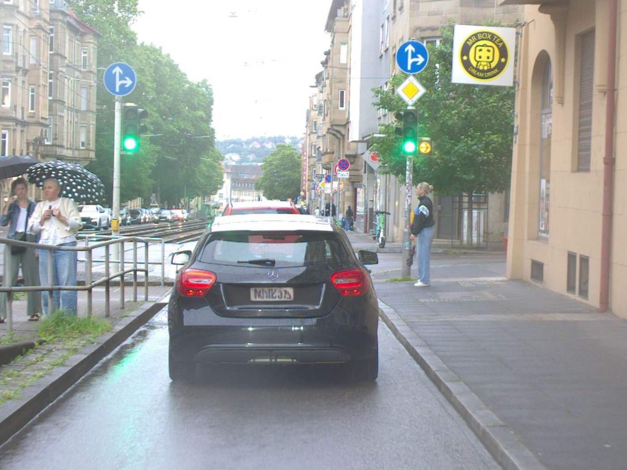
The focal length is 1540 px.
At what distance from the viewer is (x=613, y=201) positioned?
2021cm

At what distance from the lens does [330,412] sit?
460 inches

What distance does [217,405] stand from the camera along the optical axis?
12.2 metres

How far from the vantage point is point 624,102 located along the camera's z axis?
1922 centimetres

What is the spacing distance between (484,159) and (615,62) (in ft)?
85.0

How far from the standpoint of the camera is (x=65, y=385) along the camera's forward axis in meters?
11.8

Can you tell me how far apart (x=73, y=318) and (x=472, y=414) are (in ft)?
21.3

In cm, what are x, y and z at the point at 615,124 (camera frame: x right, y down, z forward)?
(393, -143, 2011)

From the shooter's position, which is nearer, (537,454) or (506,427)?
(537,454)

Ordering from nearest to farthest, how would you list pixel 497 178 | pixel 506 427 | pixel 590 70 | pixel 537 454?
pixel 537 454, pixel 506 427, pixel 590 70, pixel 497 178

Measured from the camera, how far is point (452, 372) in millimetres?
12952

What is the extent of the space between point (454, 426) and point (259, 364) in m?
2.17

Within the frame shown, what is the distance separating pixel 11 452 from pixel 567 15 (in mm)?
15125

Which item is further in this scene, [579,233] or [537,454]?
[579,233]

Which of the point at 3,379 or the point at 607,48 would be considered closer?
the point at 3,379

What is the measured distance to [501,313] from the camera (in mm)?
19805

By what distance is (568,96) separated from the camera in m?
23.2

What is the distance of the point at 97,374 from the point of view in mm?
13541

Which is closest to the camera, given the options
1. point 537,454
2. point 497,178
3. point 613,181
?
point 537,454

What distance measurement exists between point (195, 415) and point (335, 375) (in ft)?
4.58

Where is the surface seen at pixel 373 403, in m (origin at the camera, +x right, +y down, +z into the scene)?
(0.46, 1.29, 11.86)

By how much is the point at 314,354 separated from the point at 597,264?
9945mm

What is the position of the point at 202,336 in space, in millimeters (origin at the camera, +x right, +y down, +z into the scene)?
(-882, 805, 12322)
